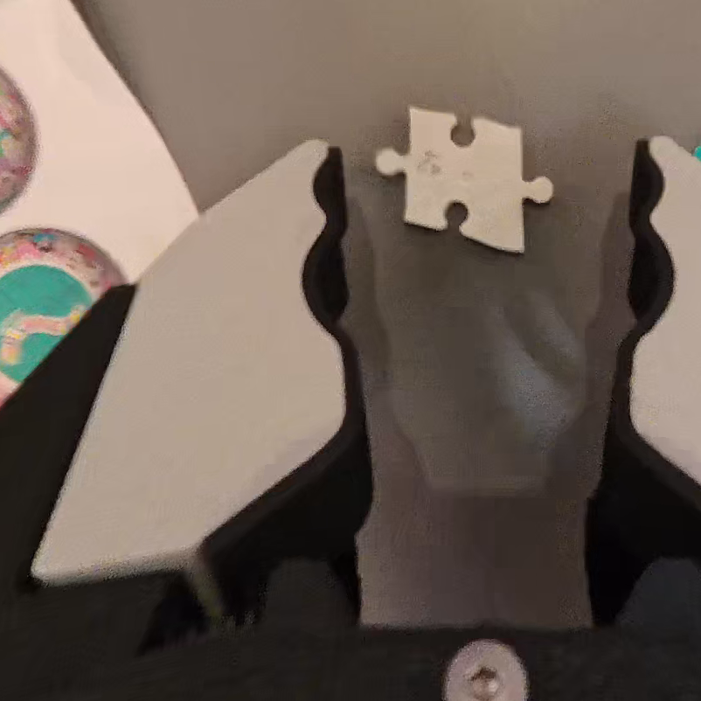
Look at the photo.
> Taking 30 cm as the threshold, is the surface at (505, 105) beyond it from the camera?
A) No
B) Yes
A
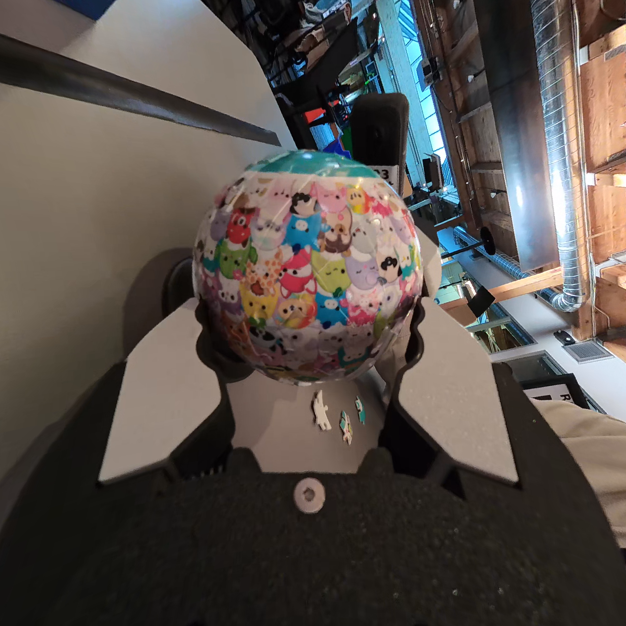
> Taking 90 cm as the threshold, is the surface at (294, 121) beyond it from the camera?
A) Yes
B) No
A
